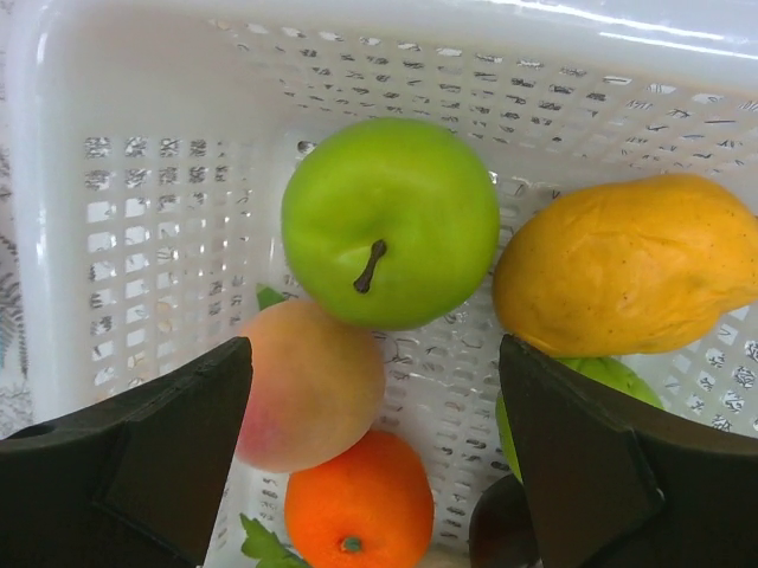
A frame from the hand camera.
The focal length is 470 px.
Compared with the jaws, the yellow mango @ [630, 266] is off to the right.
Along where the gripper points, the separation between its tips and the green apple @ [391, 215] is 30 mm.
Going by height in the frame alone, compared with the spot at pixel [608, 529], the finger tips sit higher.
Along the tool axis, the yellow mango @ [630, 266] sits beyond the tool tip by 21 mm.
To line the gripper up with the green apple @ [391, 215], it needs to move 5 mm to the right.
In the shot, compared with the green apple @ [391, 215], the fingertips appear lower.
